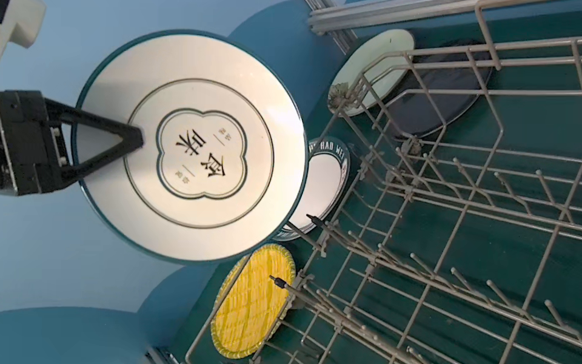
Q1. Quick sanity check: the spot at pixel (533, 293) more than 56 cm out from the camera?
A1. No

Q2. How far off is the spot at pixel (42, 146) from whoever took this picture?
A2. 32.8 cm

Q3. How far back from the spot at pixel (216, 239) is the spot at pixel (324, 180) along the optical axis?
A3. 30.7 cm

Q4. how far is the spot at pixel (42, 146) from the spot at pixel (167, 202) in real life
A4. 10.3 cm

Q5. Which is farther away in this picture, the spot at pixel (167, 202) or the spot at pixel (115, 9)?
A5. The spot at pixel (115, 9)

